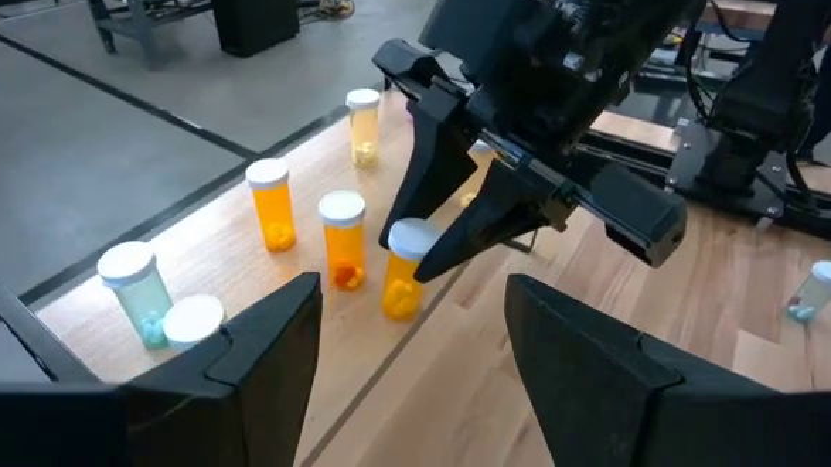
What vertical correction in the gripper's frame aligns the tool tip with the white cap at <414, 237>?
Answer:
3.8cm down.
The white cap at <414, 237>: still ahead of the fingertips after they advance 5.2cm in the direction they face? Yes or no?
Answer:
Yes.
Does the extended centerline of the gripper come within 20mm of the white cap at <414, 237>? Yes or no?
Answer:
No.
